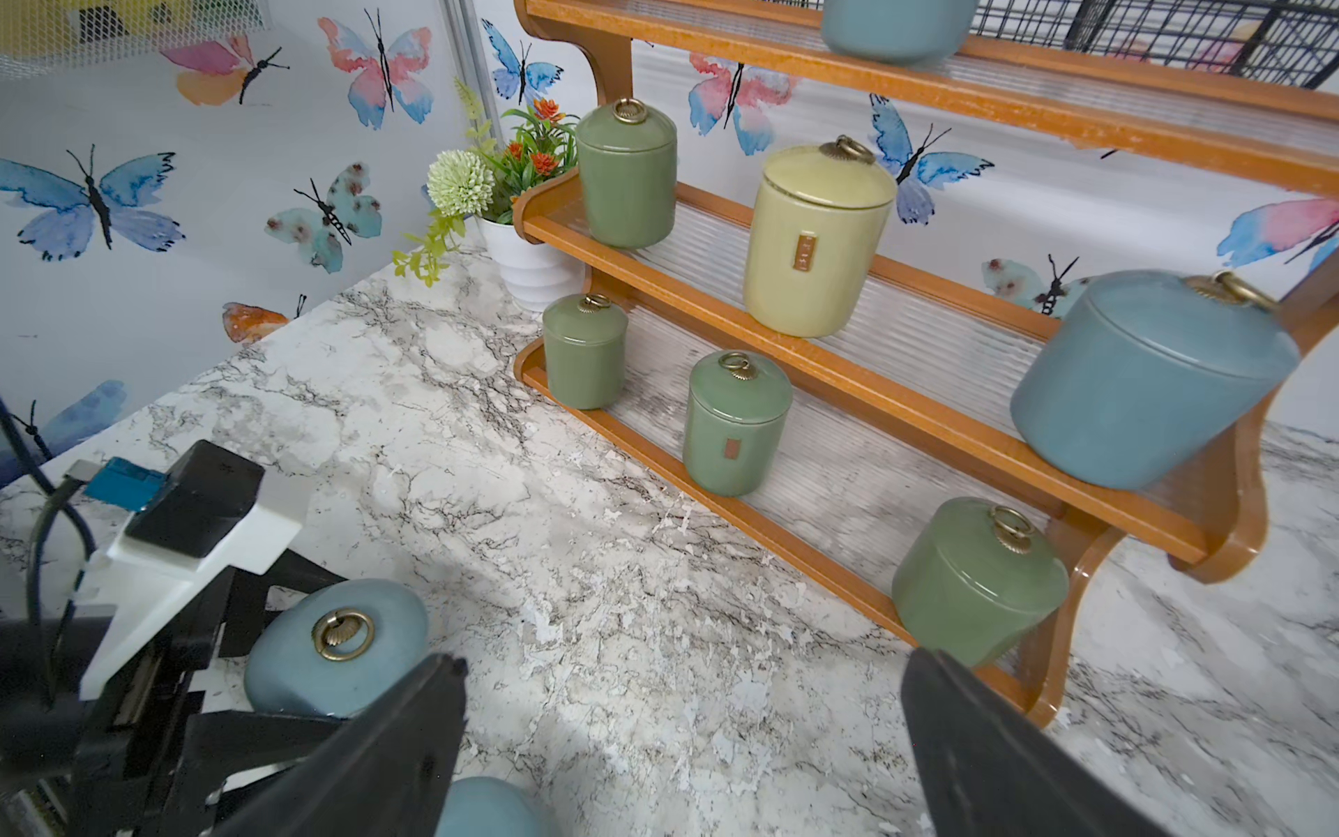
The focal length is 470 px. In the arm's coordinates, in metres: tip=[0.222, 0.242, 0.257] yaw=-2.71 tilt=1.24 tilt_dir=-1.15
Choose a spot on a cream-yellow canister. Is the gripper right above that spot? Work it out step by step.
Cream-yellow canister: pixel (825, 193)
Going straight down, the gripper lands at: (673, 829)
Error right in the image ~ 0.076 m
Error up in the image ~ 0.228 m
Image right, in the arm's axes = (cos(yaw), sin(yaw)) = (cos(-2.71), sin(-2.71)) = (-0.908, -0.418)
Image up, in the arm's axes = (-sin(yaw), cos(yaw)) = (0.418, -0.908)
Move = error right * image right + error up * image up = 0.076 * (-0.908, -0.418) + 0.228 * (0.418, -0.908) = (0.026, -0.239) m
New position = tip + move = (0.222, 0.242) + (0.026, -0.239) = (0.248, 0.003) m
Length of the move = sqrt(0.026**2 + (-0.239)**2) = 0.240 m
Lined up (within 0.02 m)? 0.240 >= 0.02, so no
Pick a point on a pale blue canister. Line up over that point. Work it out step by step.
Pale blue canister: pixel (1169, 350)
Going straight down, the gripper lands at: (673, 829)
Error right in the image ~ 0.199 m
Error up in the image ~ 0.124 m
Image right, in the arm's axes = (cos(yaw), sin(yaw)) = (cos(-2.71), sin(-2.71)) = (-0.908, -0.418)
Image up, in the arm's axes = (-sin(yaw), cos(yaw)) = (0.418, -0.908)
Move = error right * image right + error up * image up = 0.199 * (-0.908, -0.418) + 0.124 * (0.418, -0.908) = (-0.129, -0.196) m
New position = tip + move = (0.222, 0.242) + (-0.129, -0.196) = (0.093, 0.046) m
Length of the move = sqrt((-0.129)**2 + (-0.196)**2) = 0.235 m
Lined up before the move (within 0.02 m)? 0.235 >= 0.02, so no
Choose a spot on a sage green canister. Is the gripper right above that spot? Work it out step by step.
Sage green canister: pixel (625, 132)
Going straight down, the gripper lands at: (673, 829)
Error right in the image ~ -0.040 m
Error up in the image ~ 0.326 m
Image right, in the arm's axes = (cos(yaw), sin(yaw)) = (cos(-2.71), sin(-2.71)) = (-0.908, -0.418)
Image up, in the arm's axes = (-sin(yaw), cos(yaw)) = (0.418, -0.908)
Move = error right * image right + error up * image up = -0.040 * (-0.908, -0.418) + 0.326 * (0.418, -0.908) = (0.173, -0.279) m
New position = tip + move = (0.222, 0.242) + (0.173, -0.279) = (0.395, -0.037) m
Length of the move = sqrt(0.173**2 + (-0.279)**2) = 0.328 m
Lined up (within 0.02 m)? 0.328 >= 0.02, so no
